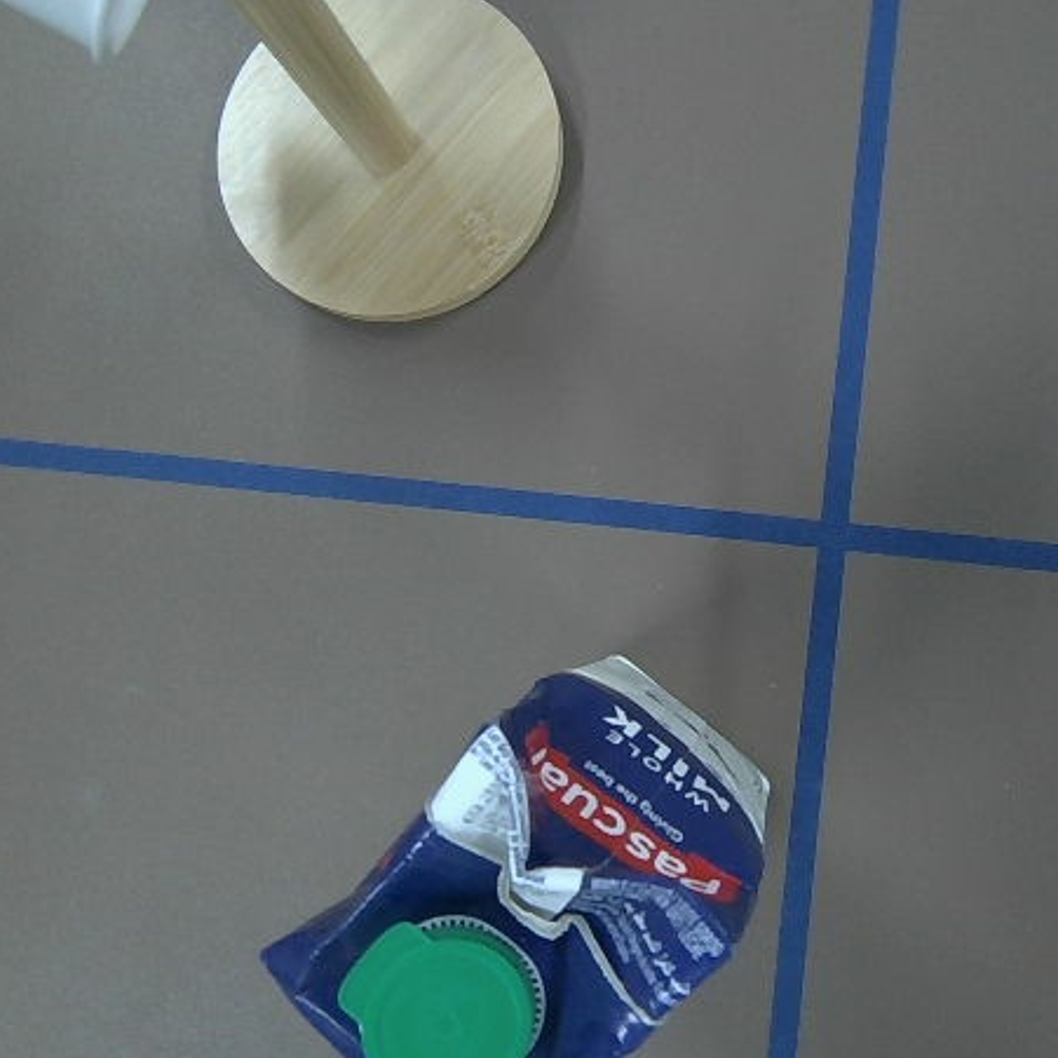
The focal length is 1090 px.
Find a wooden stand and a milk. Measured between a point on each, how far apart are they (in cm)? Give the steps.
Wooden stand: at (395, 158), depth: about 38.4 cm
Milk: at (531, 920), depth: about 20.1 cm
Gap in the image plane: about 22.1 cm
Depth gap = 38.4 - 20.1 = 18.3 cm
Distance = sqrt(gap in the image plane^2 + depth gap^2) = sqrt(22.1^2 + 18.3^2) = 28.7 cm
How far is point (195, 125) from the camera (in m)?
0.413
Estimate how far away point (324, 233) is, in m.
0.393
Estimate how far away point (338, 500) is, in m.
0.401
